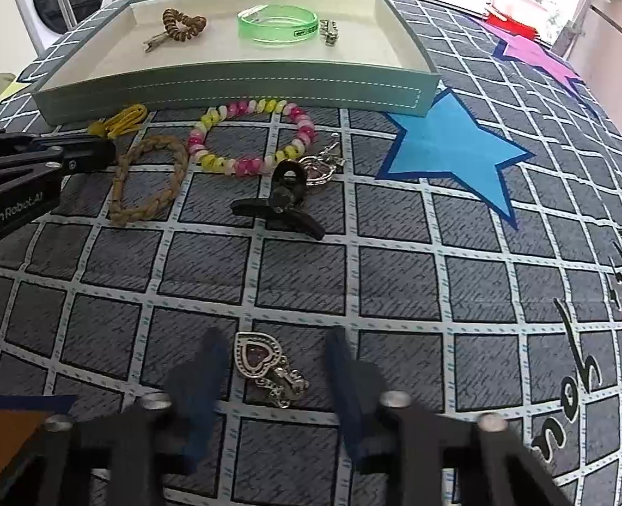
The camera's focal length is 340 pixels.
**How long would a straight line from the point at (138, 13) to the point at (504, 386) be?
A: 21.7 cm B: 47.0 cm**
B

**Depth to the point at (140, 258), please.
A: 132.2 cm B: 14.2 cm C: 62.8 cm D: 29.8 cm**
B

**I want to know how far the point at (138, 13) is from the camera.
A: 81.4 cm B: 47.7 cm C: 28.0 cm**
C

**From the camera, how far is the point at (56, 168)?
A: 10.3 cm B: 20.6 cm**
A

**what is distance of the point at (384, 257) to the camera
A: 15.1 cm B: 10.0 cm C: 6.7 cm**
A

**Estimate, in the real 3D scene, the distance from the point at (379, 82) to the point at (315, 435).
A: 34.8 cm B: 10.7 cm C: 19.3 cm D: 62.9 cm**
C

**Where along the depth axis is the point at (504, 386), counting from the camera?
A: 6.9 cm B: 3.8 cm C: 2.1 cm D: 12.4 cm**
D

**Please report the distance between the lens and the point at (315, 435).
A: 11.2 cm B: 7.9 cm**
A

